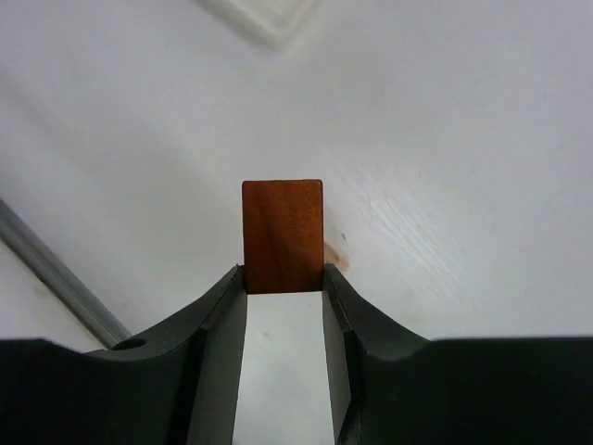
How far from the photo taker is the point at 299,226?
134mm

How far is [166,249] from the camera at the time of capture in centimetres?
41.4

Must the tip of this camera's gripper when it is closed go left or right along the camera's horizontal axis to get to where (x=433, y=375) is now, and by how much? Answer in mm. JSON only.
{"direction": "right", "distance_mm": 18}

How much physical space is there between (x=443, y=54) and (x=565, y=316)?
33.3 centimetres

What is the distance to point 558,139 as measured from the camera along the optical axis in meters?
0.409

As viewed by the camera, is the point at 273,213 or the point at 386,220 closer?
the point at 273,213

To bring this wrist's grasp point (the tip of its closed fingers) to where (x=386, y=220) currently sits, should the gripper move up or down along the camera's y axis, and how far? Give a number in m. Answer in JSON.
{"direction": "up", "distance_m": 0.025}

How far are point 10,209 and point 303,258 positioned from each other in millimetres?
429

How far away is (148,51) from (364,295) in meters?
0.364

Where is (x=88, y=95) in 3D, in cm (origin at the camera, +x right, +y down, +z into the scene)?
(-23.3, -14.5, 40.3)

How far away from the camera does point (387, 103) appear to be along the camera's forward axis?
0.406 meters

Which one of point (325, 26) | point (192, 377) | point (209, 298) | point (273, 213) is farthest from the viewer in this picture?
point (325, 26)

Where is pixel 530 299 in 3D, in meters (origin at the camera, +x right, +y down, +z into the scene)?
(0.269, 0.087, 0.420)

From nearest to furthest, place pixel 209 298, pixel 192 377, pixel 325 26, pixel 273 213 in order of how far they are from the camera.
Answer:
pixel 192 377 → pixel 209 298 → pixel 273 213 → pixel 325 26

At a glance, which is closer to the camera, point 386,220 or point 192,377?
point 192,377

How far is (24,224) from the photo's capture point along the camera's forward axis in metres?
0.412

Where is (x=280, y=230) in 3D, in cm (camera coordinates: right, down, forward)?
(-0.7, 0.2, 13.4)

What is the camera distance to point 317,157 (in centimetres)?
40.9

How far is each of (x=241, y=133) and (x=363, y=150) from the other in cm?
13.8

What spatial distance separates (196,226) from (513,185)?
14.25 inches

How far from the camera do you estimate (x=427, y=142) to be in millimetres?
409

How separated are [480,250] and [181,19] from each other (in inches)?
16.67

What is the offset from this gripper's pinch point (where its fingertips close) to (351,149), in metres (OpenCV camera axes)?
(0.065, -0.103, 0.260)

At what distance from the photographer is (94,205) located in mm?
411

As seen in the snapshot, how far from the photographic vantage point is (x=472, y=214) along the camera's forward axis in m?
0.414

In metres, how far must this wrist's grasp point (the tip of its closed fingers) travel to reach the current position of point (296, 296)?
0.276
